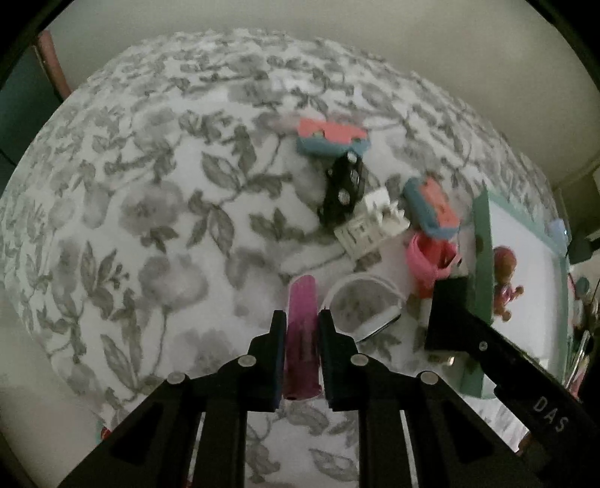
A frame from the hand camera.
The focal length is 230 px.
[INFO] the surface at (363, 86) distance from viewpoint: 258 mm
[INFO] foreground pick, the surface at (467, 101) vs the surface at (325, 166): The surface at (325, 166)
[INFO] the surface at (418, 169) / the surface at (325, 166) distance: 111 mm
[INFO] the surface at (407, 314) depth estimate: 175 mm
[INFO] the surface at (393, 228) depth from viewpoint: 147 mm
